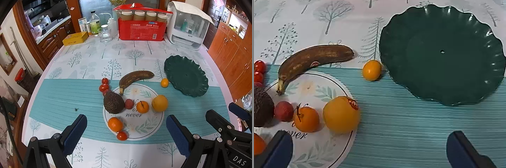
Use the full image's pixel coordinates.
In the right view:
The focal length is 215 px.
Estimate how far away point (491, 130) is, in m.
0.291
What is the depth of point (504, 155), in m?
0.264
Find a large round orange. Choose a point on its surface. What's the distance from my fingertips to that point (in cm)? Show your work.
Where the fingertips would meet: pixel (371, 132), depth ≈ 12.9 cm
Large round orange: pixel (341, 114), depth ≈ 28.5 cm
Ahead = object depth − fingertip depth = 28.5 − 12.9 = 15.6 cm
Right of the fingertips ≈ -3.9 cm
Down from the fingertips ≈ 2.0 cm
Total distance = √(ahead² + right² + down²) = √(15.6² + (-3.9)² + 2.0²) = 16.2 cm
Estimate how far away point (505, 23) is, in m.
0.430
